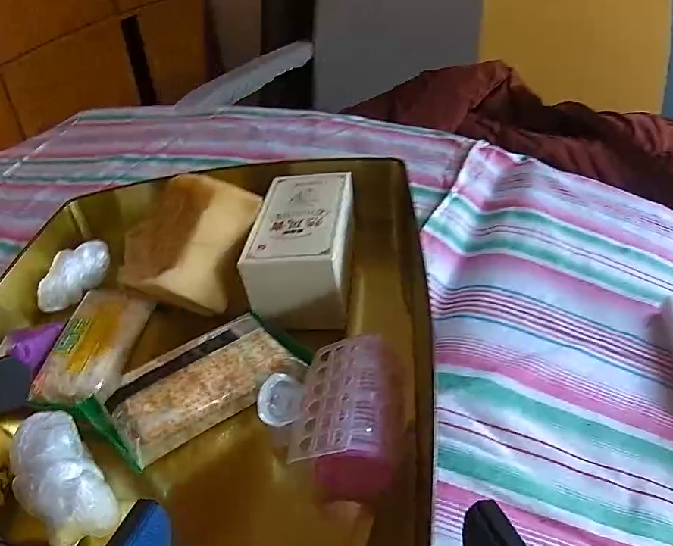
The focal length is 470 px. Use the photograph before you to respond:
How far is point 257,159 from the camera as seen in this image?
18.38 inches

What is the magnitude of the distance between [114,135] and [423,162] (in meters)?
0.459

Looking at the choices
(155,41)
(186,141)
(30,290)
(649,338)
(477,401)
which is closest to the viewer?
(477,401)

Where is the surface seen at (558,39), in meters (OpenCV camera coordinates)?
(0.432, -0.486, 0.767)

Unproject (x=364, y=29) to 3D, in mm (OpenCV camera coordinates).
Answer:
(68, -557, 947)

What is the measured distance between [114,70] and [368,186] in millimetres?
1083

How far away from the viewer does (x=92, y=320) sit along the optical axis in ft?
0.859

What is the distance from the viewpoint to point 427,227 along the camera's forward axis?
13.39 inches

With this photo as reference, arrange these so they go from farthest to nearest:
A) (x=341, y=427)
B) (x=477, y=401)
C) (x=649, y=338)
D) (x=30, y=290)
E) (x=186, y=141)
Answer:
(x=186, y=141), (x=30, y=290), (x=649, y=338), (x=477, y=401), (x=341, y=427)

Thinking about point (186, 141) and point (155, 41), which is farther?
point (155, 41)

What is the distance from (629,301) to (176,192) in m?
0.305

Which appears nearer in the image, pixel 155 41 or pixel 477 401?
pixel 477 401

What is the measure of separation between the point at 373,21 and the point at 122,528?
41.74 inches

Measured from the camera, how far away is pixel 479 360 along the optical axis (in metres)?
0.244

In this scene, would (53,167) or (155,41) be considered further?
(155,41)

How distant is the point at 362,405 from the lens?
0.179m

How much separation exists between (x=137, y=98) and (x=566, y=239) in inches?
47.65

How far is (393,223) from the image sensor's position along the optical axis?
0.338 metres

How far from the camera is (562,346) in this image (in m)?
0.250

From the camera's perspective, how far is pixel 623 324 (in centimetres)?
26.4

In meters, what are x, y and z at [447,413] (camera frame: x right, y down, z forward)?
(0.055, 0.067, 0.217)

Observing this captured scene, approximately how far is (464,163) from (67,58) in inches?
40.12

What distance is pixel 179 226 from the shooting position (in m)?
0.255
